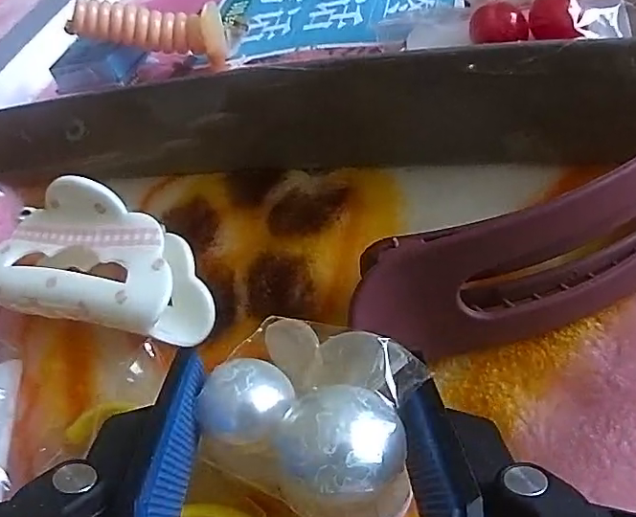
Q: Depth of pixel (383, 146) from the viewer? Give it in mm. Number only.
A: 165
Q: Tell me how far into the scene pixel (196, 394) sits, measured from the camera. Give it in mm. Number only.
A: 109
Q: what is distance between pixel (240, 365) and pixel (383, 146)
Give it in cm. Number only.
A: 8.3
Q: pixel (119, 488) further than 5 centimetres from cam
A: yep
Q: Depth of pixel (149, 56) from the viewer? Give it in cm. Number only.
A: 24.0
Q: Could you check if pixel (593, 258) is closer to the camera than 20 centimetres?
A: yep
